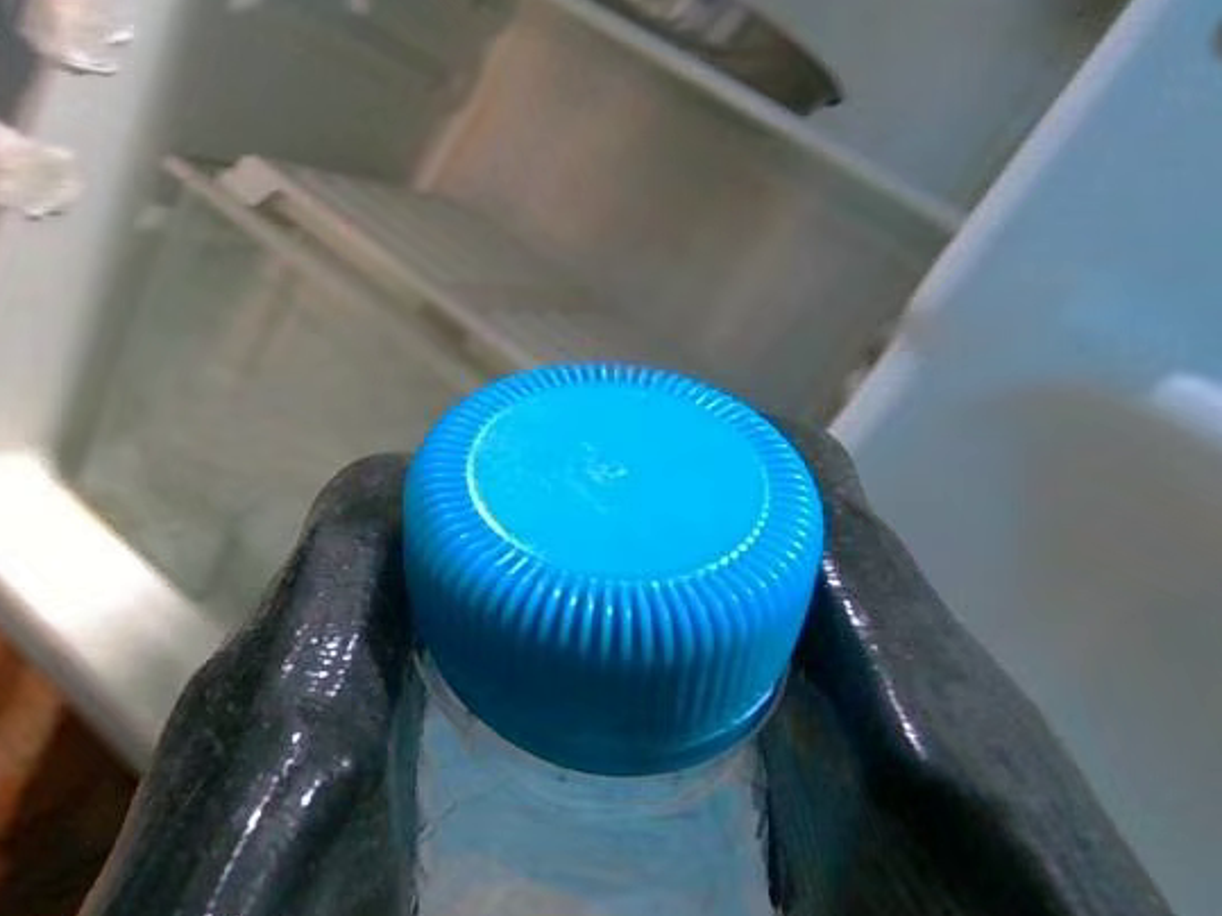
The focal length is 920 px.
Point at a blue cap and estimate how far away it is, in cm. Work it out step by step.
Pixel: (615, 527)
Endpoints: (405, 534), (807, 601)
Apparent span = √((807 - 405)² + (601 - 534)²) = 408 px
Physical span ≈ 2.9 cm
Depth = focal length × physical span / apparent span = 920 × 2.9 / 408 = 6.5 cm
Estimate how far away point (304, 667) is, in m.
0.061
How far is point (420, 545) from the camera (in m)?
0.068
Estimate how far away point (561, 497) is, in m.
0.068
